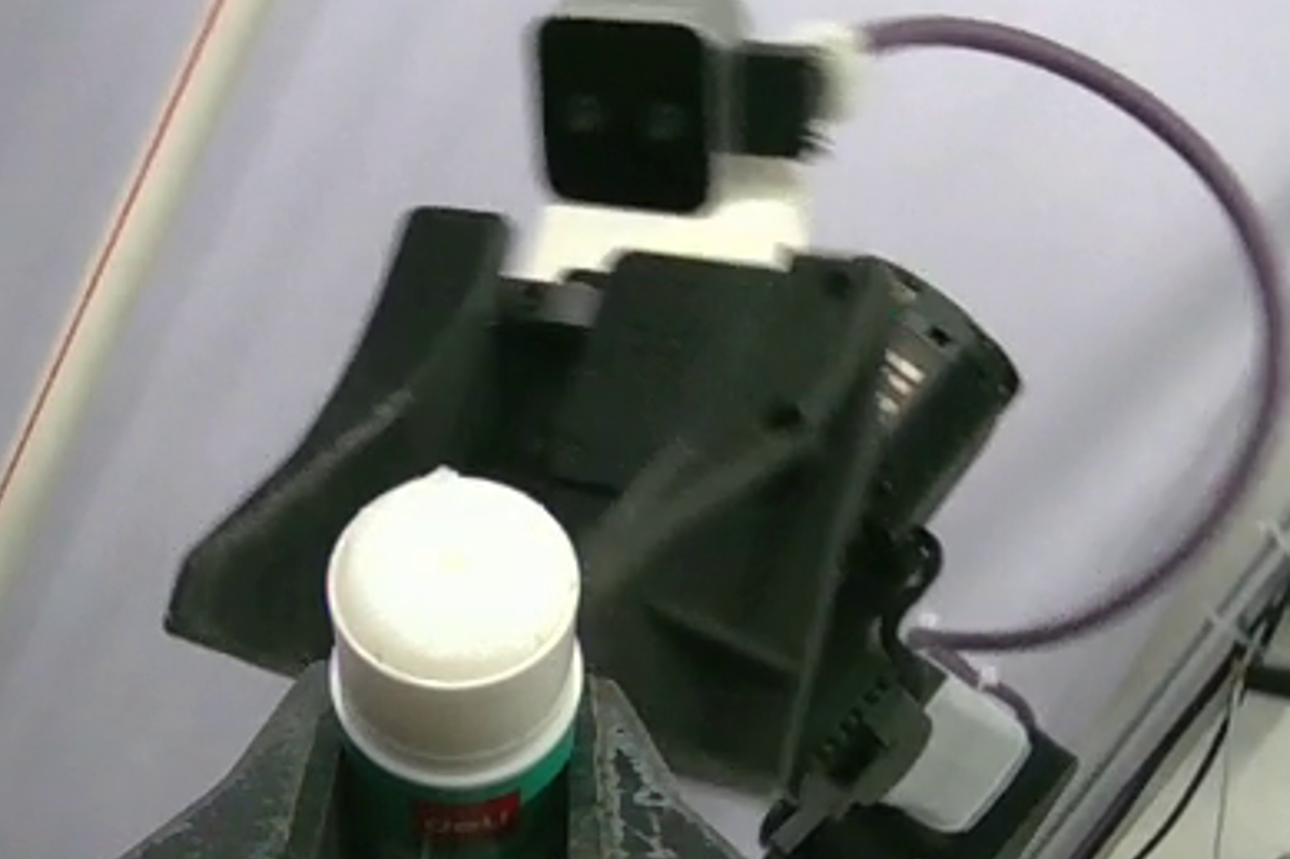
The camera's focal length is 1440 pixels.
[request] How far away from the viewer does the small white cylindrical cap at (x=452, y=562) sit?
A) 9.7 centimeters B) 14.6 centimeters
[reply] A) 9.7 centimeters
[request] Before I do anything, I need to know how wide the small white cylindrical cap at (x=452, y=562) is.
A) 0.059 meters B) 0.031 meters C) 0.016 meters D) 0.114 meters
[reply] C) 0.016 meters
